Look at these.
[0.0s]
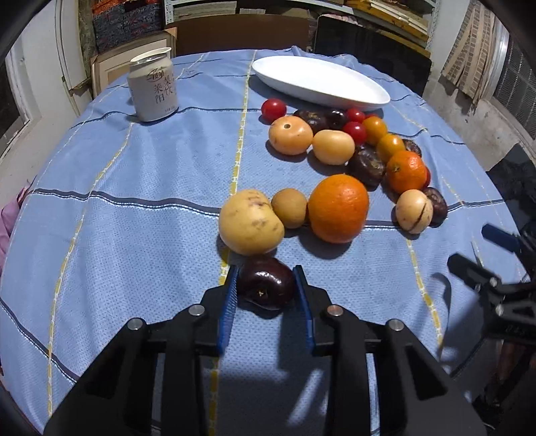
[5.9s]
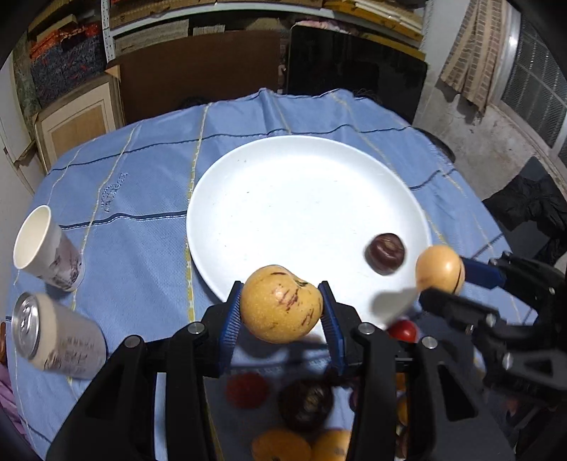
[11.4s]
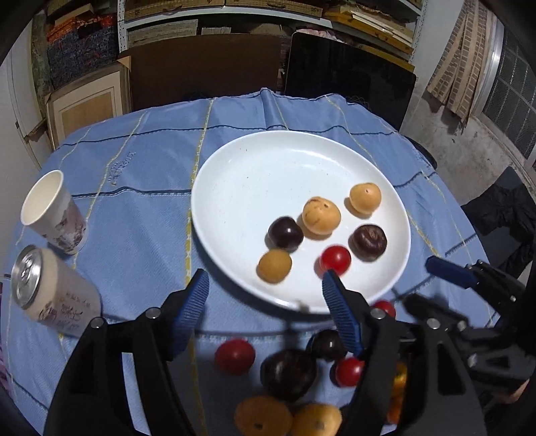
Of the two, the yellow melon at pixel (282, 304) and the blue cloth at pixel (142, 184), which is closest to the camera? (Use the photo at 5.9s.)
The yellow melon
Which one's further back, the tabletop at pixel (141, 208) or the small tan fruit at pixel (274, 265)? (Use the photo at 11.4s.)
The tabletop
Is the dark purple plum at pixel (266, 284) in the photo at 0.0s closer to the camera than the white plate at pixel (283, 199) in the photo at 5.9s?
Yep
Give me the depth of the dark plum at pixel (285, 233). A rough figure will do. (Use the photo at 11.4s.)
19 cm
